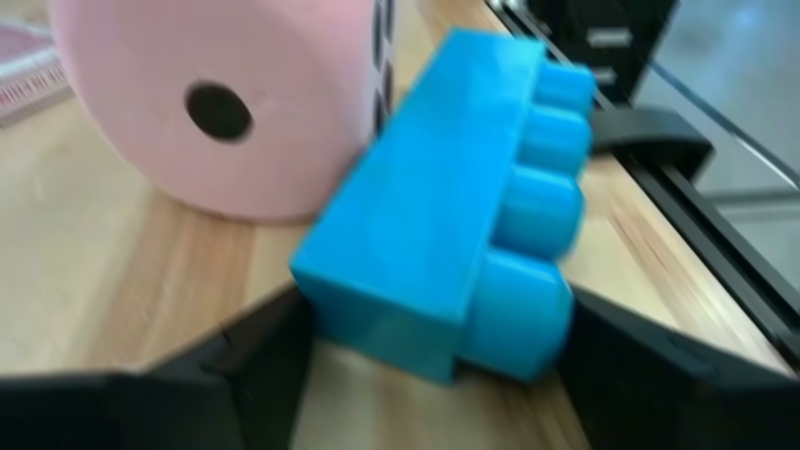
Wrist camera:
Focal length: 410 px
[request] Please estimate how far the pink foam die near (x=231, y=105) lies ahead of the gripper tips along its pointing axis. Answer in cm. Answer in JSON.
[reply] {"estimate_cm": 0.7}
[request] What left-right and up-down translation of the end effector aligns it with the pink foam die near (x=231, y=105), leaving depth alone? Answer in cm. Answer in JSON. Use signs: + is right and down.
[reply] {"right_cm": -5.2, "down_cm": -5.0}
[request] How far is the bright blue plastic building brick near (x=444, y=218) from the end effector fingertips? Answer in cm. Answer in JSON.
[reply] {"estimate_cm": 2.8}
